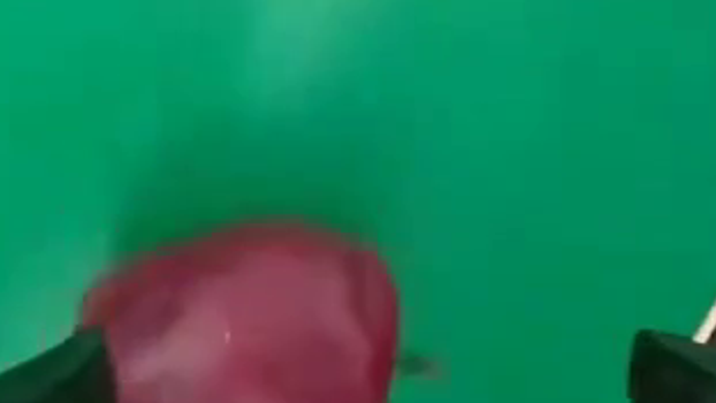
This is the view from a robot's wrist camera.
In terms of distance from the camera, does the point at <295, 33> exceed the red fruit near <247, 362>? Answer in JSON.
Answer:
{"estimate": true}
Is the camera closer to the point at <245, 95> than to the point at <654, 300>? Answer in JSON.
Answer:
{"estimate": true}
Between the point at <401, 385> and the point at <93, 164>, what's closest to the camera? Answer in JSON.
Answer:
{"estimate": "point at <93, 164>"}
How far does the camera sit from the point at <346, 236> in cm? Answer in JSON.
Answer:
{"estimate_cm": 19.3}
